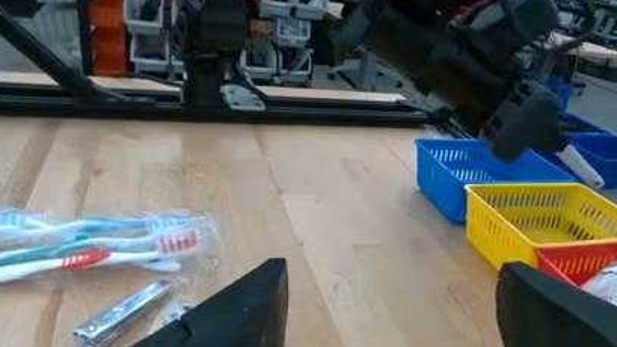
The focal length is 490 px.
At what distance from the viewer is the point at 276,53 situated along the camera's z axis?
2.31 m

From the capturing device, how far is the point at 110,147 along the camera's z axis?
0.58 metres

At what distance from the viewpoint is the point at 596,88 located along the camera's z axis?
198.96 inches

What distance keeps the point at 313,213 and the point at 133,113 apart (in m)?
0.30

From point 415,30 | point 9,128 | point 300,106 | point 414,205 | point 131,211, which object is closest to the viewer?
point 415,30

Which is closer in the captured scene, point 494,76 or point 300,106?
point 494,76

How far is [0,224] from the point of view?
1.210 ft

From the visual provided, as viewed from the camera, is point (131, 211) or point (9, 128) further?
point (9, 128)

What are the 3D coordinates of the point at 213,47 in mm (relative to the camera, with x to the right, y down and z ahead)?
(-122, -162, 648)

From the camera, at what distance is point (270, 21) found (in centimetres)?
224.5

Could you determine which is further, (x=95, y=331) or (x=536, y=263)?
(x=536, y=263)

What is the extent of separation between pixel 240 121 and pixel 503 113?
1.400 feet

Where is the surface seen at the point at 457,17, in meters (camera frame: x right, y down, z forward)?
(0.118, -0.122, 0.379)

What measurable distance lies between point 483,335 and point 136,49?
2364 millimetres

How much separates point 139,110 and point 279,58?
1727mm

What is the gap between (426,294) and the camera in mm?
397

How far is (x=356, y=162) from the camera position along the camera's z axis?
62.7cm

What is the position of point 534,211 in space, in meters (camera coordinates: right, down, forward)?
(0.243, 0.041, 0.504)

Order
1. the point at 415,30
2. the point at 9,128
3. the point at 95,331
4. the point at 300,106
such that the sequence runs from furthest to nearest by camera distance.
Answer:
1. the point at 300,106
2. the point at 9,128
3. the point at 415,30
4. the point at 95,331

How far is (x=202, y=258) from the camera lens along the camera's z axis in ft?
1.31

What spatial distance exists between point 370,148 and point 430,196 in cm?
15.3

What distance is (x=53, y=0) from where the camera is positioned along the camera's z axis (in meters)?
2.48

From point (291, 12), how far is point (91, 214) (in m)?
1.91
